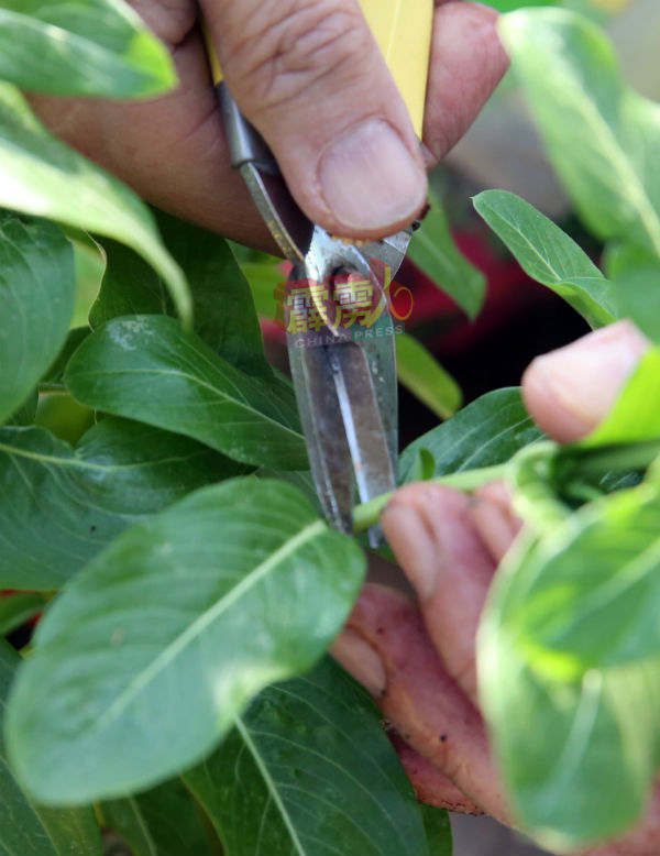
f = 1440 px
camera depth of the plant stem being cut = 236 mm.
